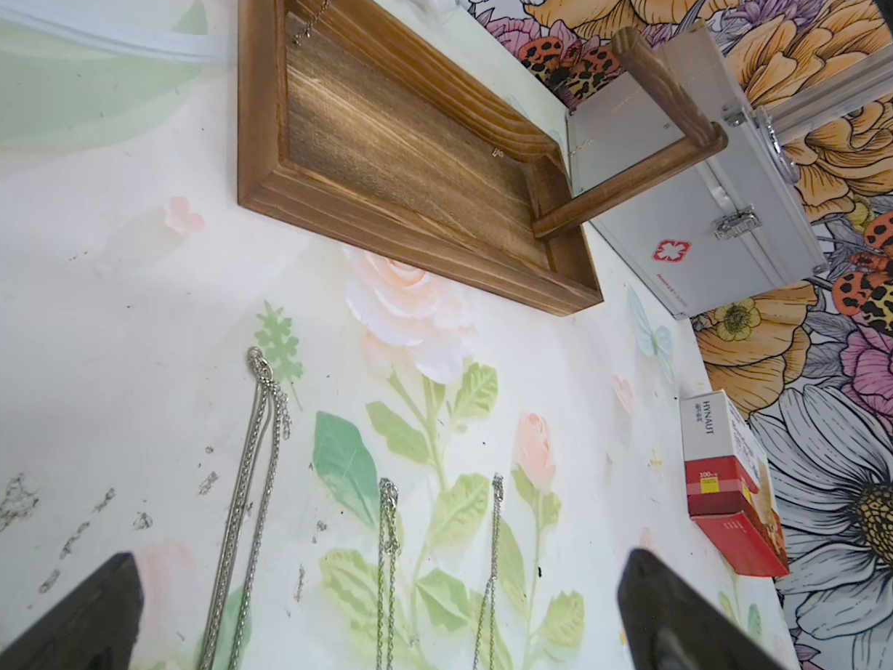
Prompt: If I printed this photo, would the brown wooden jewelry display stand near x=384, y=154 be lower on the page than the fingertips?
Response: no

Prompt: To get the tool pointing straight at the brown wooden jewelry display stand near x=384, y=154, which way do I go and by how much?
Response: 0.1cm to the left, then 2.6cm up

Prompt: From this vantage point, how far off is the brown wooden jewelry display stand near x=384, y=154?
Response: 32.3cm

